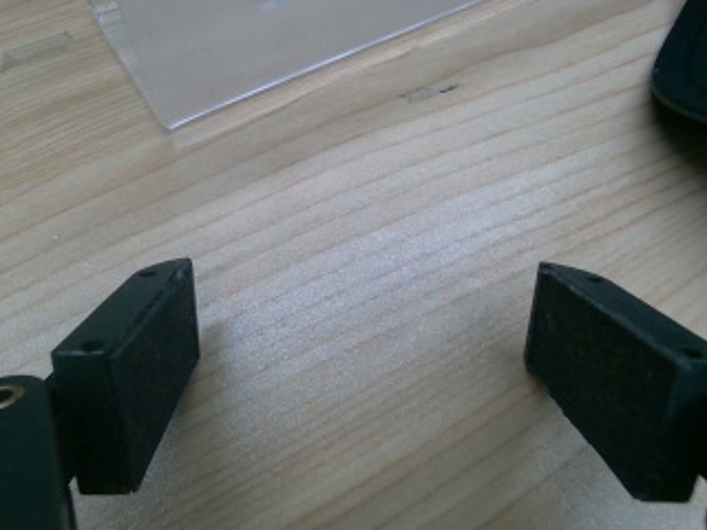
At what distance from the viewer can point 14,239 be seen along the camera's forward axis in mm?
113

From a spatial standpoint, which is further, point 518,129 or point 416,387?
point 518,129

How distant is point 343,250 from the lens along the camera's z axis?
118 millimetres

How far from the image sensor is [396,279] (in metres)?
0.115

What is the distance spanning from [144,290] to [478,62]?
129mm

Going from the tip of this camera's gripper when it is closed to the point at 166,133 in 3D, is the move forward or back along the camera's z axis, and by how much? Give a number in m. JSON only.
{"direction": "forward", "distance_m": 0.020}

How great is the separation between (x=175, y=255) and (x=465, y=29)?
4.77 inches

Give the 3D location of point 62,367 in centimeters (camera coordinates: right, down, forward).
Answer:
(-3.6, 1.3, 5.6)

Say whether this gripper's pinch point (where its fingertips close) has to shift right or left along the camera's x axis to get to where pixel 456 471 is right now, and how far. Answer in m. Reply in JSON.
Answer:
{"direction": "right", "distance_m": 0.019}

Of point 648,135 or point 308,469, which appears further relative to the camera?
point 648,135

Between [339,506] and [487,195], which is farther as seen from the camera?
[487,195]

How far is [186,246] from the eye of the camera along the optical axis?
0.378 ft

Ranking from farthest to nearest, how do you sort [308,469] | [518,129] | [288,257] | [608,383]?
1. [518,129]
2. [288,257]
3. [308,469]
4. [608,383]

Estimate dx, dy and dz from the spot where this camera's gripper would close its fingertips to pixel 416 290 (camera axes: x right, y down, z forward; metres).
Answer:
(0.014, 0.000, 0.001)

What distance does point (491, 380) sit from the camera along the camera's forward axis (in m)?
0.104

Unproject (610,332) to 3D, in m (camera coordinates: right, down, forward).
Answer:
(0.037, 0.010, 0.072)

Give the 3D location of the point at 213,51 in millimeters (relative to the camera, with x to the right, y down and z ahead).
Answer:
(-43, -66, 144)

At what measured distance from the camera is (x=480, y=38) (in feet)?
0.526

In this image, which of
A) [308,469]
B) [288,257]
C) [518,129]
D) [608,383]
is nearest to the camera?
[608,383]

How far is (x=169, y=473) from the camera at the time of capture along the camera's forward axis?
3.57 inches

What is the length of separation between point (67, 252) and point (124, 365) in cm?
6.8

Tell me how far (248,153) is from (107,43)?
0.225ft

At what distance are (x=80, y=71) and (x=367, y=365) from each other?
0.127 m

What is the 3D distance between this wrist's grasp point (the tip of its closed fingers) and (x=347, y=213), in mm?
22

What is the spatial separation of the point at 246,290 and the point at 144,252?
2.8 centimetres

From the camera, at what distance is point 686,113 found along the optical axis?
0.137 m

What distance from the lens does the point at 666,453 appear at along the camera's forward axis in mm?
65
